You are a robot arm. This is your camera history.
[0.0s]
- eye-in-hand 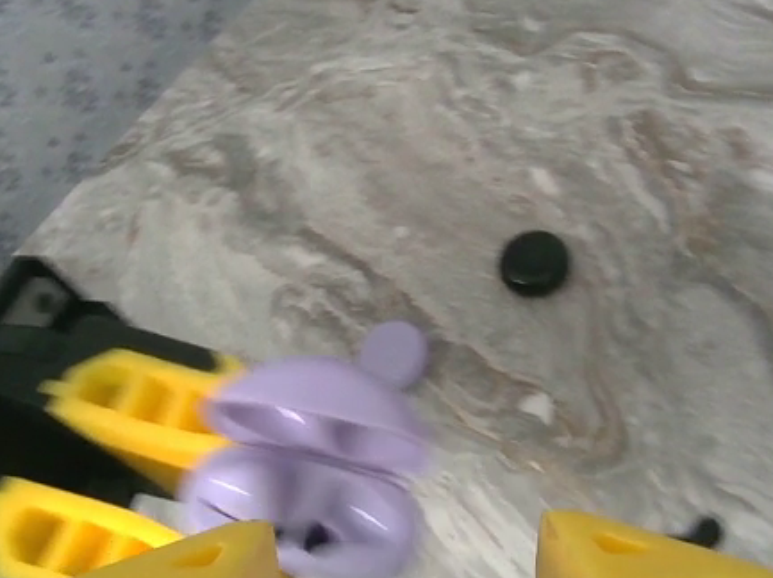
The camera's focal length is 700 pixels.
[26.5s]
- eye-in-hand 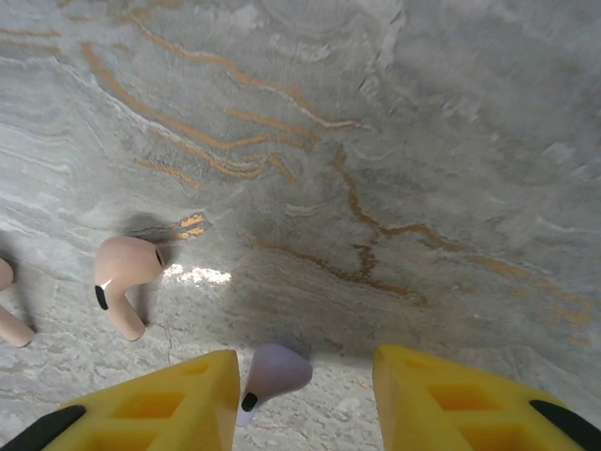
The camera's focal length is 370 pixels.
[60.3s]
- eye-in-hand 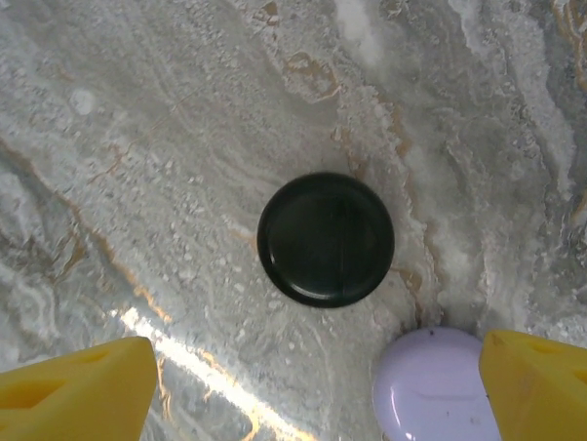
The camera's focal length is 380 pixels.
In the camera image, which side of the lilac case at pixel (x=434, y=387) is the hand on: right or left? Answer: left
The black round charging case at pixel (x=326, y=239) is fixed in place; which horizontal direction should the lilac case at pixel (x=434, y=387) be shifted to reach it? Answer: left
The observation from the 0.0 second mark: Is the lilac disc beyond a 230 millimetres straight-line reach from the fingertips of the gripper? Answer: yes
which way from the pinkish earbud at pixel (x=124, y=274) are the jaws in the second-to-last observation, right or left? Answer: right
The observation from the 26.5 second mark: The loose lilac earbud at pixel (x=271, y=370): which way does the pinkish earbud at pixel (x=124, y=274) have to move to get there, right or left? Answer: right
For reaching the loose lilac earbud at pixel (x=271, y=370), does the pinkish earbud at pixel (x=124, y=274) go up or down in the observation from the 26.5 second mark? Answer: down
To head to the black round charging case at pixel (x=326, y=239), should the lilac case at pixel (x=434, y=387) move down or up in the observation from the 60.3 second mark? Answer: up
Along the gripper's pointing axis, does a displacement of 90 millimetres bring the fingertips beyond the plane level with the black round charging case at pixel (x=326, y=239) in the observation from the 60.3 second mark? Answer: yes
